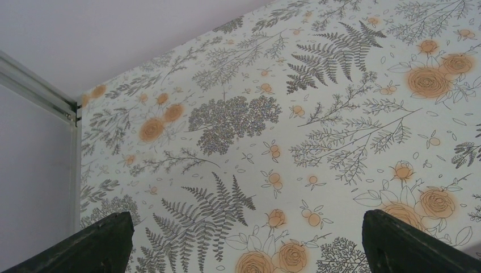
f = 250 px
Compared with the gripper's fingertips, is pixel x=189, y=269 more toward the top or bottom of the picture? Bottom
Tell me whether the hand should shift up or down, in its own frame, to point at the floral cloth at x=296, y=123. down
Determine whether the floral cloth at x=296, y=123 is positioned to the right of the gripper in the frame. Yes
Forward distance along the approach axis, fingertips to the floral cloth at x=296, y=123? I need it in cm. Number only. 21.2
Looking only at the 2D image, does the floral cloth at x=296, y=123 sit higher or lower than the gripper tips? Higher
